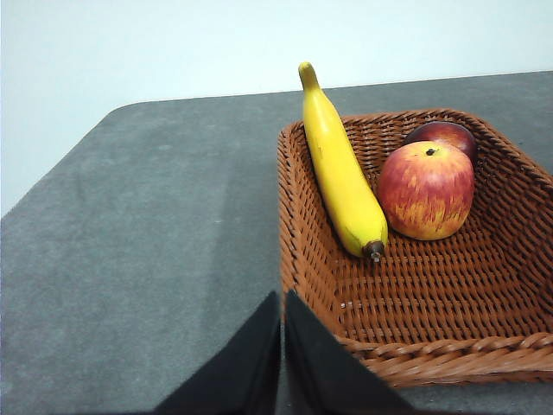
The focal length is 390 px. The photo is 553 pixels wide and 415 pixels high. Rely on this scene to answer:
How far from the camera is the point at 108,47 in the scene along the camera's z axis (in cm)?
64.5

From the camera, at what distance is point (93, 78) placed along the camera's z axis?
66.9 cm

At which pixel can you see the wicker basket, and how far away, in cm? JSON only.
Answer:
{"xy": [415, 346], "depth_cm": 17.5}

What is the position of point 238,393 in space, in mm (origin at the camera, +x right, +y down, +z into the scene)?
(-8, 34, 71)

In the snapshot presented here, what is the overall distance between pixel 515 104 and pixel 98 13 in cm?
65.1

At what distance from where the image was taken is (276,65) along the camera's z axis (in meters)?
0.67

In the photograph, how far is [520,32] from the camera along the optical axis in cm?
67.4

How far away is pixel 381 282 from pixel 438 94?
18.43 inches

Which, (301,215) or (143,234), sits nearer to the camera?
(301,215)

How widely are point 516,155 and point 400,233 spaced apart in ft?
0.35

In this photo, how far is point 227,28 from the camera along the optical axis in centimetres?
63.8

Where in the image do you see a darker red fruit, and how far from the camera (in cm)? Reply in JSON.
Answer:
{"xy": [445, 134], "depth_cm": 33.3}

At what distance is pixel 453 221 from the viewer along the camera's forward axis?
0.948 ft

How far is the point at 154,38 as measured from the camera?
25.25 inches

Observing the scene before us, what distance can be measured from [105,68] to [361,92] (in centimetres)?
43.4

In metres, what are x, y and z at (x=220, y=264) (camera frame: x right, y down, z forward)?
(-0.050, 0.046, 0.314)

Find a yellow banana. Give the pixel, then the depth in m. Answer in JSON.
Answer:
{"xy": [341, 173], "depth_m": 0.316}

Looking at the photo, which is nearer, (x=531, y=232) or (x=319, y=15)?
(x=531, y=232)

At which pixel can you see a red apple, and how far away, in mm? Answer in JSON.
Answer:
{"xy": [425, 190], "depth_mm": 277}

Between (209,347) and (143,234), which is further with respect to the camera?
(143,234)

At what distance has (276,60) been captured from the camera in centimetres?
66.9
